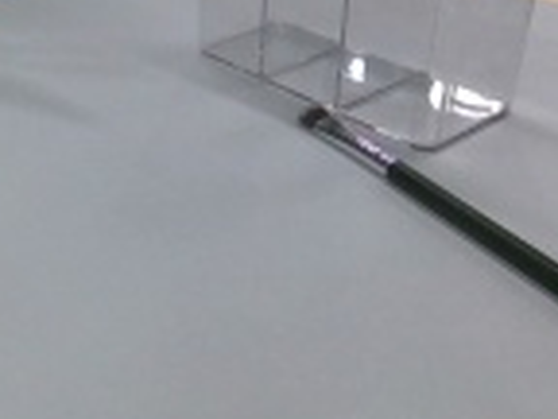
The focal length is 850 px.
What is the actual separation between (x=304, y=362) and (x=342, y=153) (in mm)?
112

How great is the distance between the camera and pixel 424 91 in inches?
11.95

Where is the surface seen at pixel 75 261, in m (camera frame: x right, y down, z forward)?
(-0.060, 0.016, 0.245)

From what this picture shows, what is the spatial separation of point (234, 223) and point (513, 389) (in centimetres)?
9.4

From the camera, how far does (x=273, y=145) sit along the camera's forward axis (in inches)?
12.39

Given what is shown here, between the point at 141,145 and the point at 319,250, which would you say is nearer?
the point at 319,250

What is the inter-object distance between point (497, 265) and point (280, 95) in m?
0.126

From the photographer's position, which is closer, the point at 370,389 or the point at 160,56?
the point at 370,389

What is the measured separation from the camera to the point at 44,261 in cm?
24.4

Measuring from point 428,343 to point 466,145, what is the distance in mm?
115

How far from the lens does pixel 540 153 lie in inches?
12.68

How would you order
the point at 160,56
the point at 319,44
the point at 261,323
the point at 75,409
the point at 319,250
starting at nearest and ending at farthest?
the point at 75,409 → the point at 261,323 → the point at 319,250 → the point at 319,44 → the point at 160,56

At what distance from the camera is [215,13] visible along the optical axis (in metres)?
0.365

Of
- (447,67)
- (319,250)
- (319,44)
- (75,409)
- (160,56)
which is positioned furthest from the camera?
(160,56)

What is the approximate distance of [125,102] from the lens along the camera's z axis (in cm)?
33.6

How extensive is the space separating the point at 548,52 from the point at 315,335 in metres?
0.231

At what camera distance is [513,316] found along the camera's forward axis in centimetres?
24.2

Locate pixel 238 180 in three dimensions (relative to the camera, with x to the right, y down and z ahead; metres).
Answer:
(-0.015, -0.010, 0.292)

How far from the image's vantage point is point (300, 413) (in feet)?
0.673

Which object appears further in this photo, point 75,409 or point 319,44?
point 319,44

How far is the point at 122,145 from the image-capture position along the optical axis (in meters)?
0.307

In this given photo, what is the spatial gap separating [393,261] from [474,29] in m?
0.093

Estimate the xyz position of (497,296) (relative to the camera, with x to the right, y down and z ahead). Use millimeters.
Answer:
(58, 23, 249)
